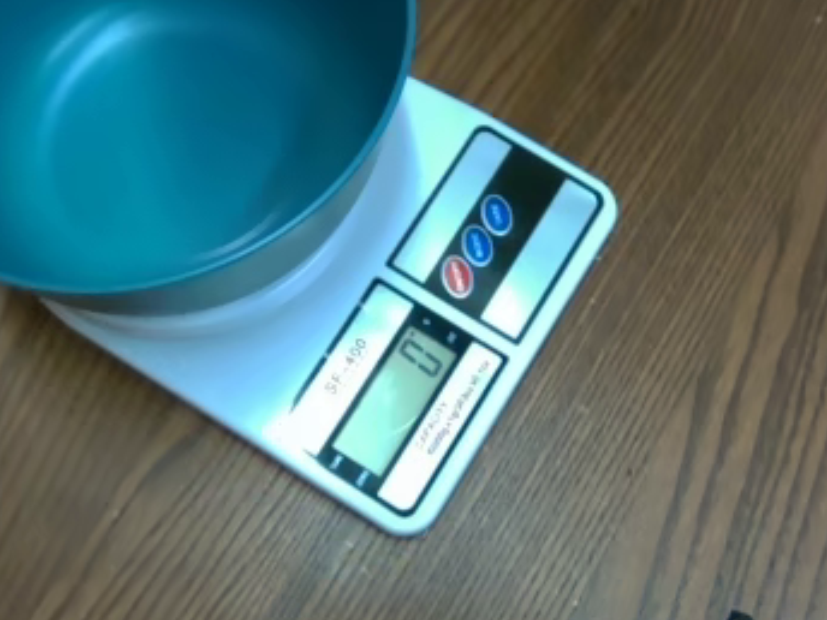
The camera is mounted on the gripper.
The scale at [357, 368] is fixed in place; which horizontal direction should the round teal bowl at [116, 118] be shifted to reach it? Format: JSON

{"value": "right"}

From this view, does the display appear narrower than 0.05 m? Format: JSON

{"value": true}

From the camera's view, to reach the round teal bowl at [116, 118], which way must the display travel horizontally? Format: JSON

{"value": "left"}

